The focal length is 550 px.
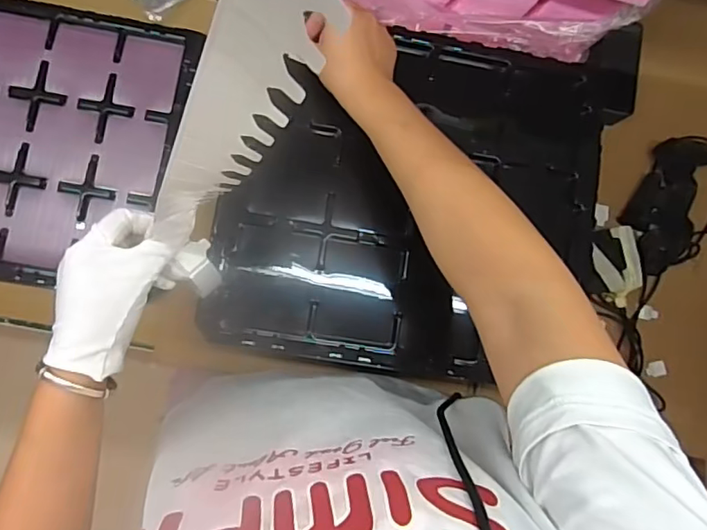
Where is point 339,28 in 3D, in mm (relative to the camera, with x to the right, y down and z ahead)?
(-12, -210, 467)

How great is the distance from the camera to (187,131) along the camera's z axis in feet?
2.20

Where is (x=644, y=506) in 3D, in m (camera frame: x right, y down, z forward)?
(0.129, 0.105, 0.253)

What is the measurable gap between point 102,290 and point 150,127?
1.107 ft

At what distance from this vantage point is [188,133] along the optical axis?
67.1 cm

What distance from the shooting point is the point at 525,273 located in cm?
35.7

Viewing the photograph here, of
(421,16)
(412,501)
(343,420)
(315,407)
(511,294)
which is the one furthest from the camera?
(421,16)

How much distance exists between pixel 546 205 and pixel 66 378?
0.45 m

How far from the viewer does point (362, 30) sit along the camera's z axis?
464mm

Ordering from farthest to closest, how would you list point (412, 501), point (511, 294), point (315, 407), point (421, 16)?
1. point (421, 16)
2. point (315, 407)
3. point (511, 294)
4. point (412, 501)

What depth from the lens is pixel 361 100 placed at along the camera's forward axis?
17.82 inches

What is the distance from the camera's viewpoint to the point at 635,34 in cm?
68.5

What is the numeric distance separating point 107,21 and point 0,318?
14.89 inches

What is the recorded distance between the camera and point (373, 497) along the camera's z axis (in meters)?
0.29

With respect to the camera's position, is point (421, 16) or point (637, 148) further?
point (637, 148)

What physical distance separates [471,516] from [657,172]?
0.61m

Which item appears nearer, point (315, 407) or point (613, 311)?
point (315, 407)

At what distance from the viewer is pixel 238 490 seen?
0.32 metres

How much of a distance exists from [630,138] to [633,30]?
19.6 cm

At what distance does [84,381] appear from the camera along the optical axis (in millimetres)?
397

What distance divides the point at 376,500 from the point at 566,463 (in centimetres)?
9.7

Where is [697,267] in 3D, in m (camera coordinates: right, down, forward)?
(0.458, 0.000, 0.736)

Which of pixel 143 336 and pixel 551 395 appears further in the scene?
pixel 143 336
